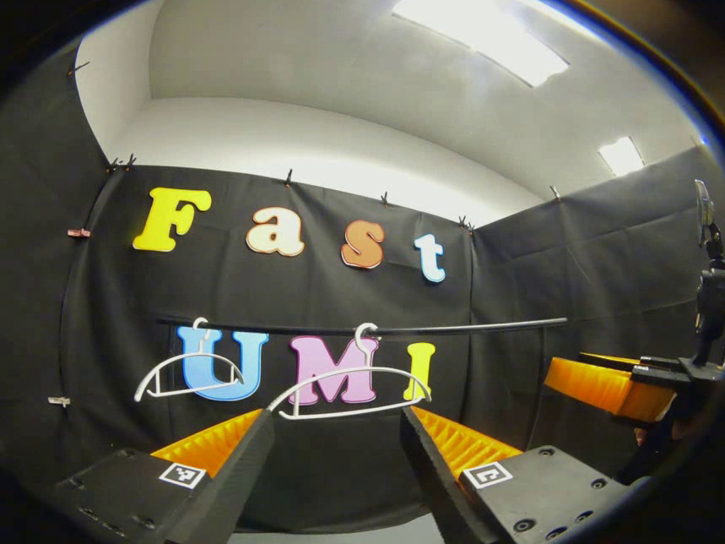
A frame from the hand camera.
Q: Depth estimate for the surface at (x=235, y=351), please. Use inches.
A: Depth: 32.4 inches.
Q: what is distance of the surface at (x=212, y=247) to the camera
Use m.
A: 0.901 meters or so.
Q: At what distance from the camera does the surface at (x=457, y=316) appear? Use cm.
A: The camera is 126.2 centimeters from the surface at (x=457, y=316).
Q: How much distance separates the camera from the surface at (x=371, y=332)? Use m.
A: It's roughly 0.477 meters from the lens.
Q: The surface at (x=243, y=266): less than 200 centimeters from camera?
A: yes
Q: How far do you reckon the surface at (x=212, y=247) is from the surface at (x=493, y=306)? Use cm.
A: roughly 127.7 centimeters
